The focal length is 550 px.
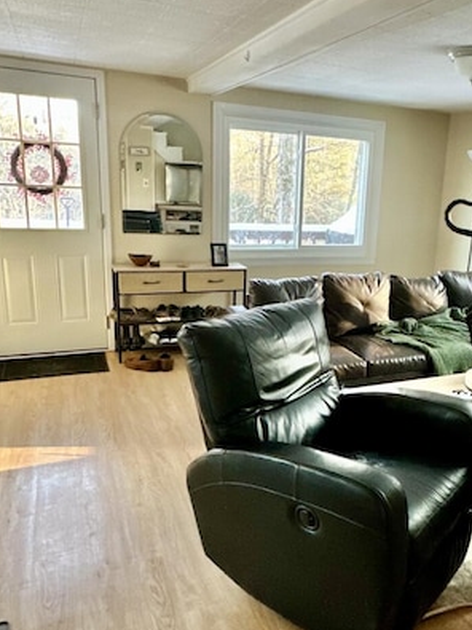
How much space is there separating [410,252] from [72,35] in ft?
12.3

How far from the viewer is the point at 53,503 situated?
8.69 ft

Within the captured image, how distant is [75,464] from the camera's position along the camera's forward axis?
9.85ft

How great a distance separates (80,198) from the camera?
4.60 metres

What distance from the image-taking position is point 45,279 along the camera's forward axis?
15.3 ft

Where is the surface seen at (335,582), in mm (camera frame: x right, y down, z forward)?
(304, 793, 1570)

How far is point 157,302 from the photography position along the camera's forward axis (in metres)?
4.93

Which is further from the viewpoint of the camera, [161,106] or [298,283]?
[161,106]

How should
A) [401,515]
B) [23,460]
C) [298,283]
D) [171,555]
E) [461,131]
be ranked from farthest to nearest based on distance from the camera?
[461,131] → [298,283] → [23,460] → [171,555] → [401,515]

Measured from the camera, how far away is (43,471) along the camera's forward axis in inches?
116

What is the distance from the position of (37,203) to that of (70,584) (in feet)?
10.4

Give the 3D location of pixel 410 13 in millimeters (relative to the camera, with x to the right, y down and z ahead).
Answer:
(747, -1267, 2225)

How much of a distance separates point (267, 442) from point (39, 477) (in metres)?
1.52

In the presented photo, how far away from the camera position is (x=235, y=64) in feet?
11.4

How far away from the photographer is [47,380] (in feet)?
13.8

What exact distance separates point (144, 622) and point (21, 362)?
3071 mm

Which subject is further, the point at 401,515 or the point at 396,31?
the point at 396,31

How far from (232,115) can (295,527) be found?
12.9ft

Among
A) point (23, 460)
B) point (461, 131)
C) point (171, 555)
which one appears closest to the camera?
point (171, 555)

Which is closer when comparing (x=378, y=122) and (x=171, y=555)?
(x=171, y=555)

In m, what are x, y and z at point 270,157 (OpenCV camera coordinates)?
(0.36, -1.44, 5.02)

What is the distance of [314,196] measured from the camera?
5223mm

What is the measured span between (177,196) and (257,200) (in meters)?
0.74
